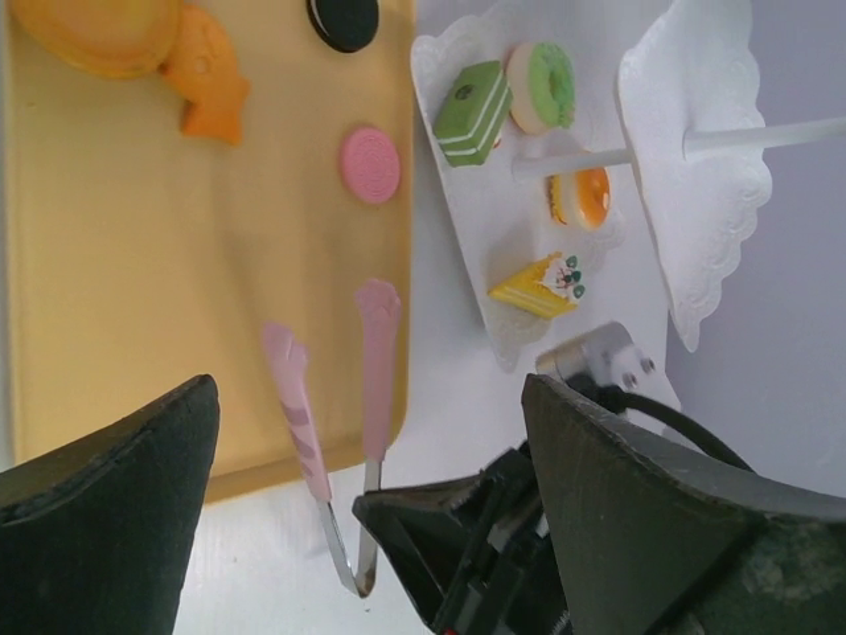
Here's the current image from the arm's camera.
Input: How far do the fingertips need to slide left or right to match up with the pink round located at (368, 158) (metres)?
Output: 0.003 m left
Input: How much do the fingers need to go left or right to get in line with the black round located at (344, 33) (metres)?
Output: 0.016 m left
Input: Would a 0.1 m advance of the TCP along its approach vector fall short of the black round located at (344, 33)?
(A) Yes
(B) No
Output: A
Input: distance left right from fingers to the green cake slice?
(A) 0.069 m left
(B) 0.069 m right
Output: B
Input: find the forward offset of the green cake slice from the fingertips along the gripper's axis
(A) 0.266 m
(B) 0.522 m
(C) 0.136 m
(D) 1.022 m
Output: A
